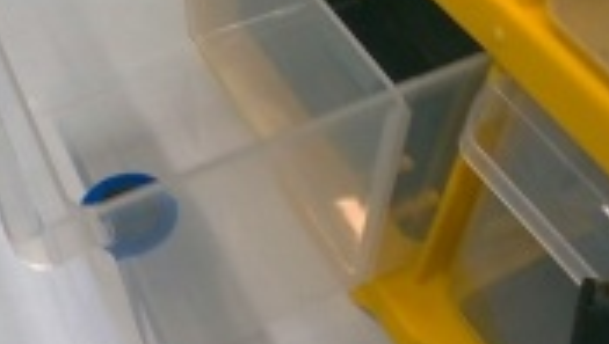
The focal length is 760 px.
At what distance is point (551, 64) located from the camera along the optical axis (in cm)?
14.4

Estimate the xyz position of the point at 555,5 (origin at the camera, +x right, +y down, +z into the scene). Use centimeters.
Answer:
(4.2, -2.8, 14.1)

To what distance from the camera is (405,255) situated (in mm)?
211

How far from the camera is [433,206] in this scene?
19.5 centimetres

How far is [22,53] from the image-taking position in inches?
9.90

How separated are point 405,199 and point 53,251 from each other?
87 millimetres

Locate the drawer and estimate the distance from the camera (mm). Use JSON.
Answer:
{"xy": [224, 64], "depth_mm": 271}

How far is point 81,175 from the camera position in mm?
264

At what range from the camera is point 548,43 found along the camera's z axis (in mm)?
144

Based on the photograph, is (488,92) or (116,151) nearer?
(488,92)

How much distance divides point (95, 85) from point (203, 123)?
0.044 meters

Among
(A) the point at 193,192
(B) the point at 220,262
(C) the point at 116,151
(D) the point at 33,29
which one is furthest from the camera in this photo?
(C) the point at 116,151

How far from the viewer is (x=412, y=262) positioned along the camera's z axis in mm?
217

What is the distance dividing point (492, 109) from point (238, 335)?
0.295 feet

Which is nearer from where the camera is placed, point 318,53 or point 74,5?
point 318,53

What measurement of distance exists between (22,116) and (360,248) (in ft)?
0.299

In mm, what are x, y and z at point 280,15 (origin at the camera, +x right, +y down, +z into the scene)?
(-7, -40, 202)

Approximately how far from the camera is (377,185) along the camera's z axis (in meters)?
0.178
